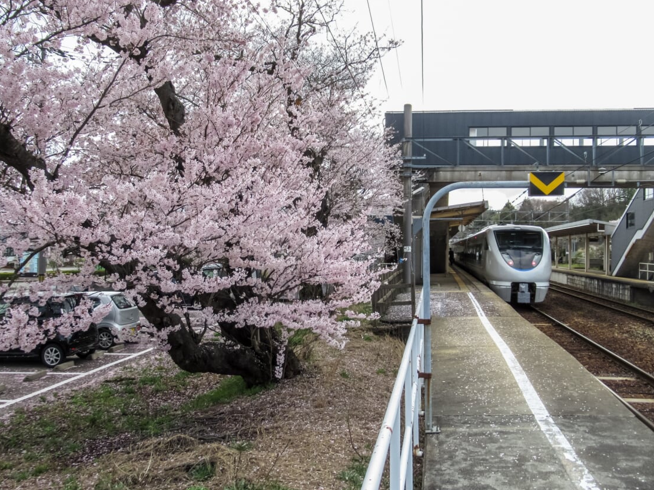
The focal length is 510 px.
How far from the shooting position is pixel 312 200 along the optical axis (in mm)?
6752

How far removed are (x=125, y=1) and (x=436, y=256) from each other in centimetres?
3093

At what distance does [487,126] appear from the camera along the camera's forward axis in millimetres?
24237

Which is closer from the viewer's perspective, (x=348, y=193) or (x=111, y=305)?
(x=111, y=305)

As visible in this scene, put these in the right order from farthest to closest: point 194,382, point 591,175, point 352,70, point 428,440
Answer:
1. point 591,175
2. point 352,70
3. point 194,382
4. point 428,440

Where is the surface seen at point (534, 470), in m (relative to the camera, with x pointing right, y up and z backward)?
(1.74, -1.89, -4.28)

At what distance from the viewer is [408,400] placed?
3618mm

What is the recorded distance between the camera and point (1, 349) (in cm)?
480

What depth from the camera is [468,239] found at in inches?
1076

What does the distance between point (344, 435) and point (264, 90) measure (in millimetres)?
4301

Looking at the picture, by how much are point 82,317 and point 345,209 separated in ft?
25.9

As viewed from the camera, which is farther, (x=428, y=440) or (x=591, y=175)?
(x=591, y=175)

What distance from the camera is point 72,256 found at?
546cm

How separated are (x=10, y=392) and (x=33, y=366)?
2084 millimetres

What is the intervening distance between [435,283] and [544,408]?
1730 centimetres

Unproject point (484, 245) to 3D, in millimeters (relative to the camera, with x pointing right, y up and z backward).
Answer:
(6109, 3, -19659)

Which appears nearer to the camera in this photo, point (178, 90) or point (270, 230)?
point (270, 230)

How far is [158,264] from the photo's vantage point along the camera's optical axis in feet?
17.0

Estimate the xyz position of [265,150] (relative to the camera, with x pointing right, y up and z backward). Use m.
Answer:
(-0.77, 1.20, -6.41)

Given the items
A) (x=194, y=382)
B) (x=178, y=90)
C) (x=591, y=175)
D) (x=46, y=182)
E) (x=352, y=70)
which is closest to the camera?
(x=46, y=182)

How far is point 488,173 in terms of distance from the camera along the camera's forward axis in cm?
1825

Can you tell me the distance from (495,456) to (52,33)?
5.78 meters

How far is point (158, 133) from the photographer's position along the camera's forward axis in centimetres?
654
